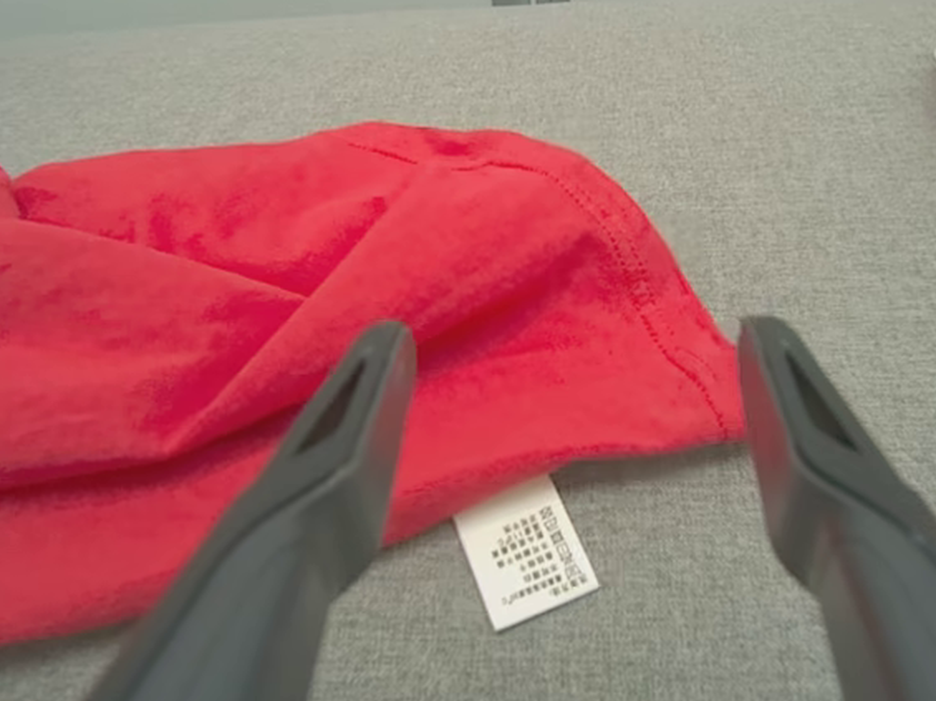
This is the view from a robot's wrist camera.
Does the white care label fit in 0.48 inches of space side to side? Answer in JSON.
=> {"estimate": false}
